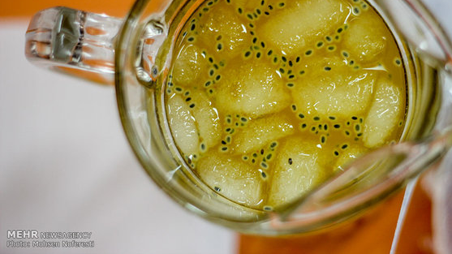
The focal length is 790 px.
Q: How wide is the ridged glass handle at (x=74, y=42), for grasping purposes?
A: 2.8 cm.
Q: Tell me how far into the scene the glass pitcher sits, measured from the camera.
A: 36.6 cm.
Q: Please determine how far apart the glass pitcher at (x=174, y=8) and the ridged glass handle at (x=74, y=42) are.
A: 5.1 cm.
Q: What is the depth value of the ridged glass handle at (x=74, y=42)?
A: 34.3 cm.
